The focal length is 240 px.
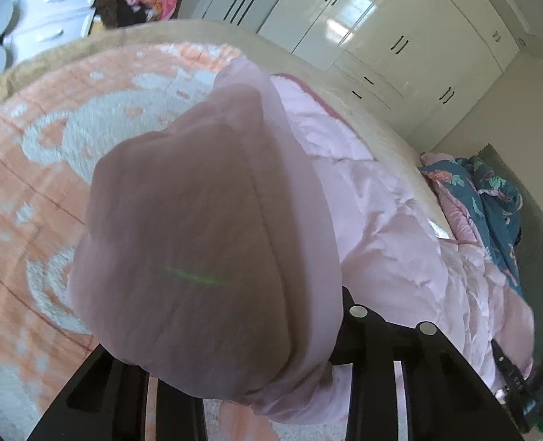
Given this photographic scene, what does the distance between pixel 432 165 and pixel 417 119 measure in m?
1.52

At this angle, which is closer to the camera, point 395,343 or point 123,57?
point 395,343

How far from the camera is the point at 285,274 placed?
65mm

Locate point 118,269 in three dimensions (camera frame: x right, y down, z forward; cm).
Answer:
(-4.2, 1.4, 5.4)

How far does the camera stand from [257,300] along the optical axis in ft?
0.20

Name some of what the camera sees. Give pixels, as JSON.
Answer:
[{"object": "pale pink quilted puffer jacket", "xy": [383, 212]}]

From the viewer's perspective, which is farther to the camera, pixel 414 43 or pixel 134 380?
pixel 414 43

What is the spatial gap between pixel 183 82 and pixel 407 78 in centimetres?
249.1

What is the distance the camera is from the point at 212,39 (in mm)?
574

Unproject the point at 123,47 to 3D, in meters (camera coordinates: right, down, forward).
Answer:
(-0.284, -0.322, 0.288)

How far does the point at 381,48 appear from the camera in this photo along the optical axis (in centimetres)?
166.3

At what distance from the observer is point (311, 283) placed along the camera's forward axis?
0.07 meters

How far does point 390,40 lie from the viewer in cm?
157.6

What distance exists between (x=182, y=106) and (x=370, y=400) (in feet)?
1.14

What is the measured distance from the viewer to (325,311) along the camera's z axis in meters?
0.06

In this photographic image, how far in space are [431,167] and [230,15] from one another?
274.4cm

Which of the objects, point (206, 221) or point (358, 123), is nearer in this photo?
point (206, 221)

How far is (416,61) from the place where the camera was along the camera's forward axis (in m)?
1.65
